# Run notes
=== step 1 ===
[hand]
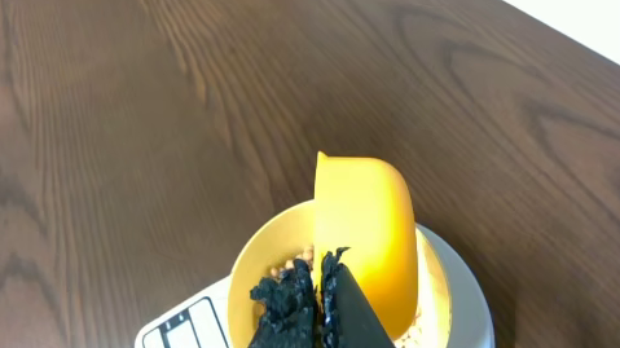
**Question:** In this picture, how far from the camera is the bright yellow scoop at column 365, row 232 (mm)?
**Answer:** 119 mm.

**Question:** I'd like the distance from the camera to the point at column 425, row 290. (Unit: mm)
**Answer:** 236 mm.

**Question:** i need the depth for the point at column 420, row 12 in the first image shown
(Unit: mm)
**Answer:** 483 mm.

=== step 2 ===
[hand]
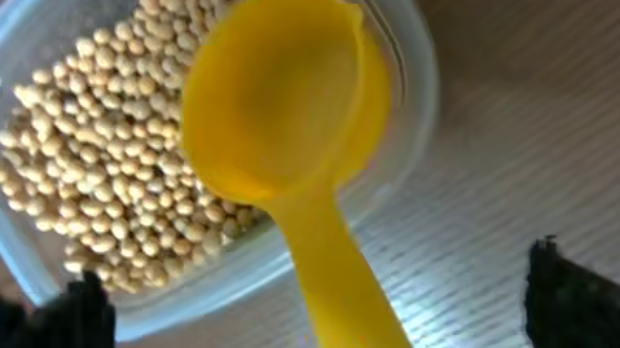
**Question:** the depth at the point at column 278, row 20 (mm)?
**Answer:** 128 mm.

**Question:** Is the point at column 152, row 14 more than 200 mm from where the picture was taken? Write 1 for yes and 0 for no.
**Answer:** 0

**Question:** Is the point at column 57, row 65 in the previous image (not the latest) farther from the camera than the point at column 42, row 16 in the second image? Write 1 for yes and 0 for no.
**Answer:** 1

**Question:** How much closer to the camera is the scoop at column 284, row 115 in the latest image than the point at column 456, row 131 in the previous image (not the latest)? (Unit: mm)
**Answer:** 246 mm.

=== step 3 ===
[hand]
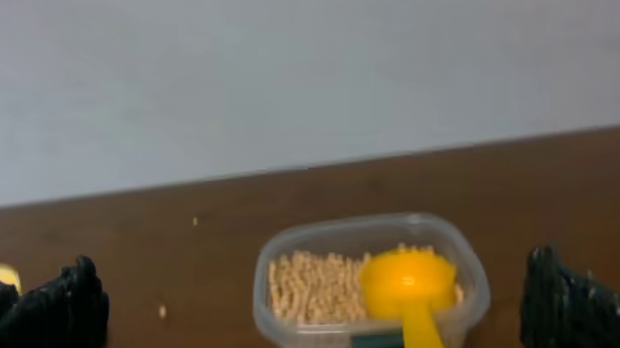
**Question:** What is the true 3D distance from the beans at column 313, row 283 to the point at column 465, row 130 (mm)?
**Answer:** 408 mm.

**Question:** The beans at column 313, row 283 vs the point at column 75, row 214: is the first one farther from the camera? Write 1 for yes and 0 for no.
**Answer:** 0

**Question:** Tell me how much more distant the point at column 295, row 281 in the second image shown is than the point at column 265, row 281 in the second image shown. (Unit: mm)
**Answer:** 75 mm.

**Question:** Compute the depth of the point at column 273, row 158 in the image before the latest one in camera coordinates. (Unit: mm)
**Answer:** 130 mm.

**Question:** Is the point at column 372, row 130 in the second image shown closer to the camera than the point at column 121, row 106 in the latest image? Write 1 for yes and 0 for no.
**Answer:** 1

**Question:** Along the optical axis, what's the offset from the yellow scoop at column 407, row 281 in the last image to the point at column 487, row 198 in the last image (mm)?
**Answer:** 189 mm.

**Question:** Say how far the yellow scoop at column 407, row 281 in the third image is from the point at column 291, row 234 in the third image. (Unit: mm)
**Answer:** 99 mm.

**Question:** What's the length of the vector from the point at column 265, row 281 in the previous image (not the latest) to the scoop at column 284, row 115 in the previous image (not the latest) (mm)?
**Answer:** 52 mm.

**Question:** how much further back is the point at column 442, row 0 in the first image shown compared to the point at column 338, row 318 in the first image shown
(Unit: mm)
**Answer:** 414 mm.

